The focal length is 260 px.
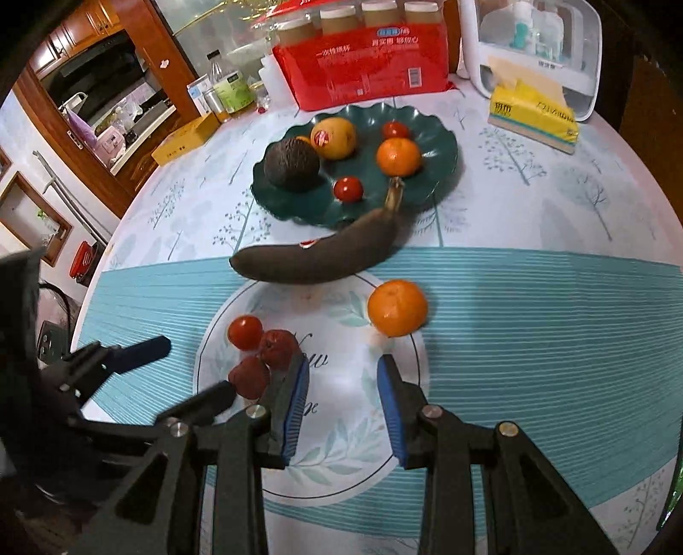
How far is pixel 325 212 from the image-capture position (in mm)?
242

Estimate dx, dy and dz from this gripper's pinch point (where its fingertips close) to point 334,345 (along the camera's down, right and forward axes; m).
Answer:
(0.002, -0.007, 0.063)

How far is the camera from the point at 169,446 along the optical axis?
5.3cm

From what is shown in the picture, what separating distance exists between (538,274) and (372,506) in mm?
219

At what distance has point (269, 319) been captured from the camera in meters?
0.216

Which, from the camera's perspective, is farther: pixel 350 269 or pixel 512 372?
pixel 350 269

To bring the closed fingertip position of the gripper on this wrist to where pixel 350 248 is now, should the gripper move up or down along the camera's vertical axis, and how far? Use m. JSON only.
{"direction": "up", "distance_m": 0.070}

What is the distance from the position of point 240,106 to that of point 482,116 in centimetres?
50.4

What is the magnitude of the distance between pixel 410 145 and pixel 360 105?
0.231 meters

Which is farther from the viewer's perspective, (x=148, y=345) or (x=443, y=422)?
(x=148, y=345)

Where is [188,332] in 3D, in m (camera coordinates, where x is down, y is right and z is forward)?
(0.040, -0.159, 0.233)

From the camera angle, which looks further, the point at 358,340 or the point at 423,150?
the point at 423,150

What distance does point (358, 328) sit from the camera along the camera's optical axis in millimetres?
194

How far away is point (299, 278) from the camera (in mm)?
205

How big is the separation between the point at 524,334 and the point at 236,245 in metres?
0.288

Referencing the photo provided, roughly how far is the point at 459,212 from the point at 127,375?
0.418 meters

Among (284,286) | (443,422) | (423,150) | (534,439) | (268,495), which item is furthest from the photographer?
(423,150)

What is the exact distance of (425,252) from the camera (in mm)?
208

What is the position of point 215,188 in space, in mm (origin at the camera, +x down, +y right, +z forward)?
(-162, -195, 344)

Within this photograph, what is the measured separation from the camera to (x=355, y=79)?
1.064 feet

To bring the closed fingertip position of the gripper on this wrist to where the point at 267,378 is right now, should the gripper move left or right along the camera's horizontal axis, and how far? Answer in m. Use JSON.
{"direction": "left", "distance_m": 0.056}

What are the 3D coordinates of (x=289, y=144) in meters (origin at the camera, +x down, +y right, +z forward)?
(-0.151, -0.054, 0.231)

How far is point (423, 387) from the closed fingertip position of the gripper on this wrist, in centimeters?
6.8

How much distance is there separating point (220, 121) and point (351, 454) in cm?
72.0

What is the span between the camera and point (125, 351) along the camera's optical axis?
140 mm

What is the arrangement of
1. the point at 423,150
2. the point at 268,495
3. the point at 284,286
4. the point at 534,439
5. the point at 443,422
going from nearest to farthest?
the point at 443,422, the point at 534,439, the point at 268,495, the point at 284,286, the point at 423,150

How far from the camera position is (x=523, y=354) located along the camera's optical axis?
0.497 ft
